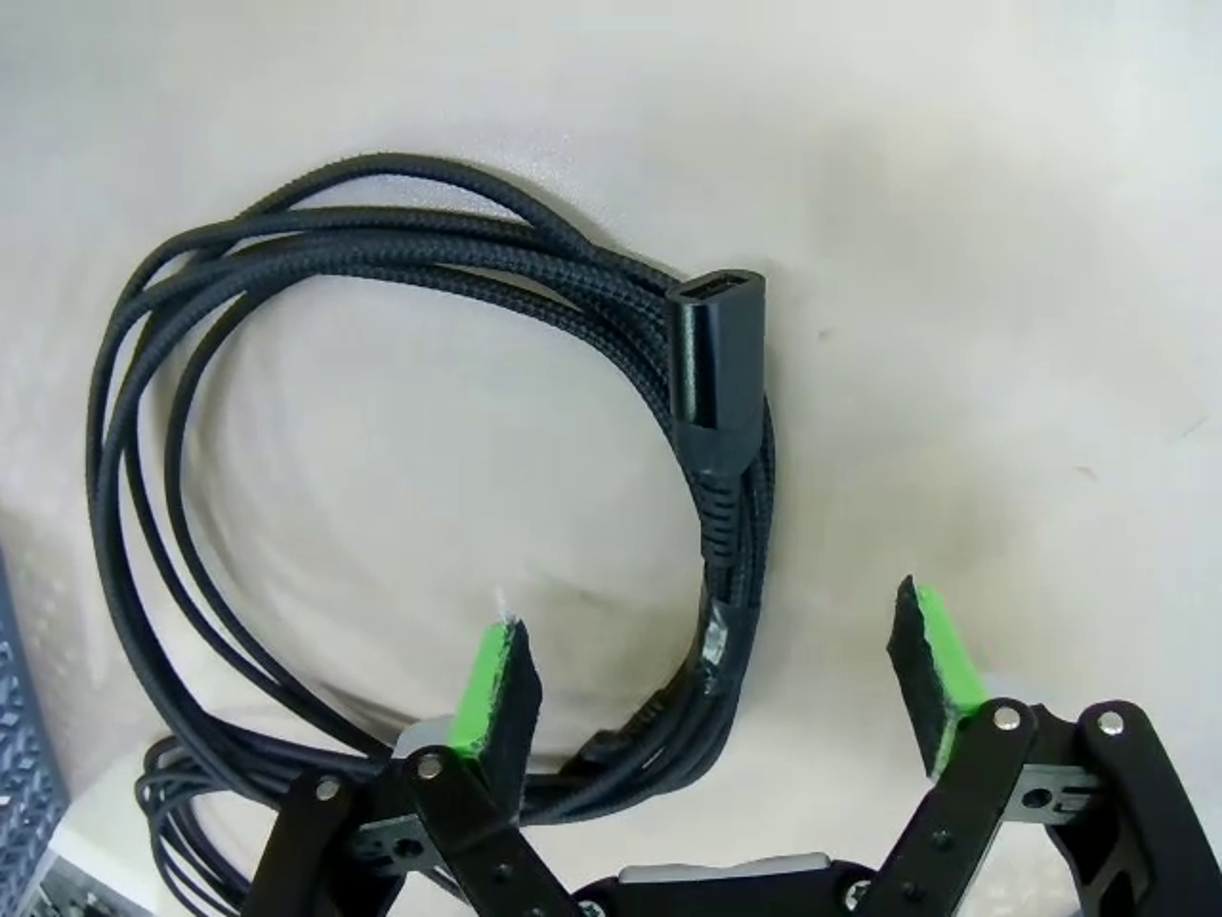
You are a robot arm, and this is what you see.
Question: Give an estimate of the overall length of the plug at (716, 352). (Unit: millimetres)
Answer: 33 mm

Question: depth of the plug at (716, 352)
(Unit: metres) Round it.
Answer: 0.10 m

